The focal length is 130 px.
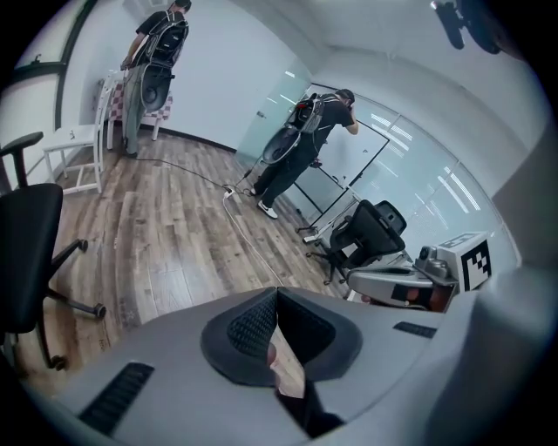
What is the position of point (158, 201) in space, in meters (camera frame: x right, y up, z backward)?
(-0.958, 0.190, -0.859)

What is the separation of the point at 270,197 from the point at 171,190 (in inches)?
42.02

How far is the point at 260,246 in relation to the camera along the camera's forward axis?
1.22 m

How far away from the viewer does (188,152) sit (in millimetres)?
1645

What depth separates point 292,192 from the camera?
2.49 meters

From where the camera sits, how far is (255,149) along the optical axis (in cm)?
259.7

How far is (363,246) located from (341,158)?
1189 millimetres

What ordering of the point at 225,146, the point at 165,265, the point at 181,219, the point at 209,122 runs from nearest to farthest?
the point at 165,265 < the point at 181,219 < the point at 209,122 < the point at 225,146

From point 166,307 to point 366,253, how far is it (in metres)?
1.52

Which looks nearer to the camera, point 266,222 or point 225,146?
point 266,222

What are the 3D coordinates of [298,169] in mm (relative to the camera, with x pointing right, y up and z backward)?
(246, 594, -1334)

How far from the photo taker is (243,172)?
2207 millimetres

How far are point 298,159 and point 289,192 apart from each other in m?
1.26

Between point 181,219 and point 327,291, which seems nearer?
point 181,219

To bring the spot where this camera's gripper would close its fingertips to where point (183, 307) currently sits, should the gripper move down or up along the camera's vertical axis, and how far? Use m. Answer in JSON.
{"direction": "down", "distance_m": 0.388}

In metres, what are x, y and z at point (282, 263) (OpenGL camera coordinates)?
(0.070, -0.372, -1.233)

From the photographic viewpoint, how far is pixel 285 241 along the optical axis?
59.07 inches

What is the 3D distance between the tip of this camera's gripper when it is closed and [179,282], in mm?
806

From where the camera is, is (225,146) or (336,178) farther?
(225,146)

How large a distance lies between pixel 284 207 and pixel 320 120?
1.35 meters

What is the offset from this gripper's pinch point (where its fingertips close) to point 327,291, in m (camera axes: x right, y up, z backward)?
(0.556, -0.673, -1.182)

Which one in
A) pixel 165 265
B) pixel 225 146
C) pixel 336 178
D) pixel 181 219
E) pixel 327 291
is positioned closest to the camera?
pixel 165 265

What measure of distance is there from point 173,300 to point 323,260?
5.432ft

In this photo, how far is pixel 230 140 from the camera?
2.37 m

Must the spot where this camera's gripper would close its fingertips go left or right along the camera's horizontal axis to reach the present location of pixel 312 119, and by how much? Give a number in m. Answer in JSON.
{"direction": "right", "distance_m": 0.337}

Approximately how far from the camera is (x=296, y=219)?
2.11 metres

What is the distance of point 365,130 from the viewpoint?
1291mm
